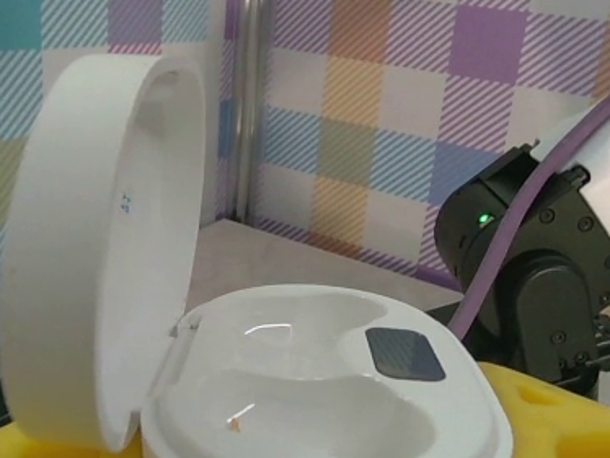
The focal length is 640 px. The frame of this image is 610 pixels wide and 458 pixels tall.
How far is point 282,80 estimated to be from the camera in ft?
3.05

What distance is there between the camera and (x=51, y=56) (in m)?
0.66

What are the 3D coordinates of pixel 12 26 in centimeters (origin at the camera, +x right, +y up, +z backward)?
(-28.4, 19.6, -60.7)

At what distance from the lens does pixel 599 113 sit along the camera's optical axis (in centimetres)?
27.5

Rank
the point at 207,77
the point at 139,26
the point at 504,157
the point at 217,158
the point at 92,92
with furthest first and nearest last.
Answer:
1. the point at 217,158
2. the point at 207,77
3. the point at 139,26
4. the point at 504,157
5. the point at 92,92

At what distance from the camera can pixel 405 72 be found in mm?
831

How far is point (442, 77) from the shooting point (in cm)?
80.8

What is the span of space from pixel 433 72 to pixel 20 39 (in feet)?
1.60

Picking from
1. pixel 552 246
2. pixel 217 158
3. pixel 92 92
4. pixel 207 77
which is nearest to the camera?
pixel 92 92

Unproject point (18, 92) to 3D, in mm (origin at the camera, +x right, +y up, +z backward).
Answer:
(-286, 137, -633)

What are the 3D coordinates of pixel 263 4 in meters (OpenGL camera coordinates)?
(-0.059, 0.322, -0.891)

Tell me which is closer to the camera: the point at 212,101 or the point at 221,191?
the point at 212,101

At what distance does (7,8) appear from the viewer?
0.60m

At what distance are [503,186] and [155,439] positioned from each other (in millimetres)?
257

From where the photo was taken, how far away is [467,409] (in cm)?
6.8

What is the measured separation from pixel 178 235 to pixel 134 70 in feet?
0.13

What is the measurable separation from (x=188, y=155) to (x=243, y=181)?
894 mm

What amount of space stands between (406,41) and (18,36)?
0.47 meters

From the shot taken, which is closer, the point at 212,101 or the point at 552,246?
the point at 552,246

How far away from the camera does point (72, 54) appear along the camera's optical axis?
679mm

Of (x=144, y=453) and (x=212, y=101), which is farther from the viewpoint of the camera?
(x=212, y=101)

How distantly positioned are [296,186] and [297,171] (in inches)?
0.92

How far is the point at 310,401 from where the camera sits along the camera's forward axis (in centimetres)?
6.8
